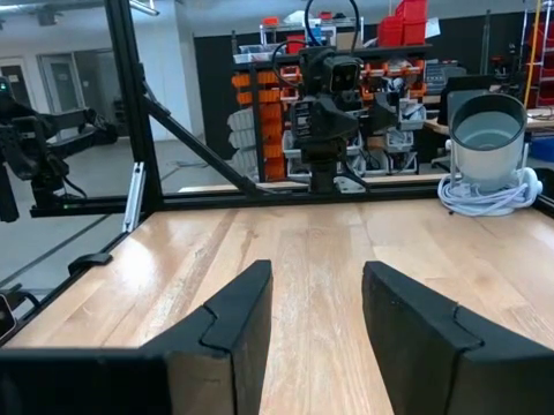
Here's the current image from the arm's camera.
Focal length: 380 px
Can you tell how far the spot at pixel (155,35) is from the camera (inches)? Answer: 184.5 inches
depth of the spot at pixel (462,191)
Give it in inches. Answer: 25.7 inches
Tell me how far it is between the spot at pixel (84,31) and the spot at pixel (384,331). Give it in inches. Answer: 216.6 inches
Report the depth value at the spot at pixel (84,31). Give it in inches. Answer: 179.0 inches
